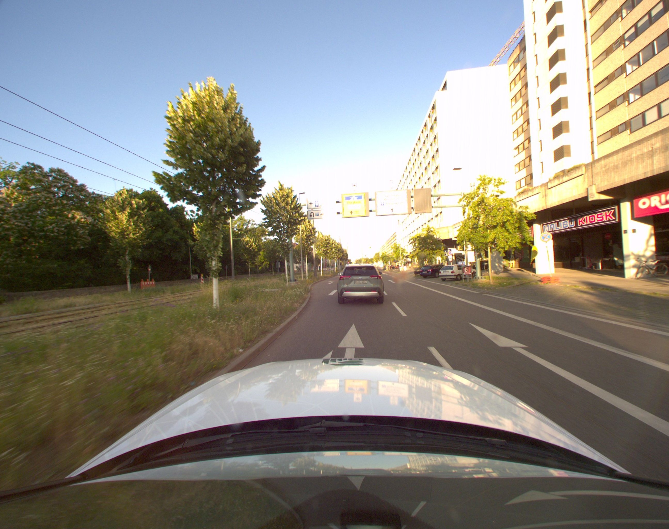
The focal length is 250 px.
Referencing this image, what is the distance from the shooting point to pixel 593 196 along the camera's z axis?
45.9 feet

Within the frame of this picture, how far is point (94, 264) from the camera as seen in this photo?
3107 cm

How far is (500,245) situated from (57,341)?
17.9 metres

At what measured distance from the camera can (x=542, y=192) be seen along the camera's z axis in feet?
59.1

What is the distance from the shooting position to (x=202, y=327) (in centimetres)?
540

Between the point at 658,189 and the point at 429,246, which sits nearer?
the point at 658,189

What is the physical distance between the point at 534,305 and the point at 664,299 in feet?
13.1

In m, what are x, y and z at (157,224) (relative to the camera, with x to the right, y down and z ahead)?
(-23.47, -4.95, 32.38)

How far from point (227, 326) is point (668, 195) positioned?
1964 centimetres

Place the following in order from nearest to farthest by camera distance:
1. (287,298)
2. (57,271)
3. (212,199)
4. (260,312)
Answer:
1. (260,312)
2. (212,199)
3. (287,298)
4. (57,271)

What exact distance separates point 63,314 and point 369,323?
42.4ft

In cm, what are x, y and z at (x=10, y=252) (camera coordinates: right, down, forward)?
(-3461, -111, 2638)

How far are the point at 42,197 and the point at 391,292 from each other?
31.3m

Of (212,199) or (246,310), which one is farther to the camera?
(212,199)

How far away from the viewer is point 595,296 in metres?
9.84

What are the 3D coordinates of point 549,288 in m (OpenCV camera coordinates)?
(10.92, 1.31, 12.99)

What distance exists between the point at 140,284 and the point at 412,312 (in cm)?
3587

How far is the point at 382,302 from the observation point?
947cm

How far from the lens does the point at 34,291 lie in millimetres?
22424

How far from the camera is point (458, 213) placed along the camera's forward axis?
141ft

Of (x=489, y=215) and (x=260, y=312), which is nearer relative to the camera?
(x=260, y=312)

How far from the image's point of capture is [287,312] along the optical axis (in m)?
7.87

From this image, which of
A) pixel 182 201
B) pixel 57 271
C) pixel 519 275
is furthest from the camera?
pixel 57 271
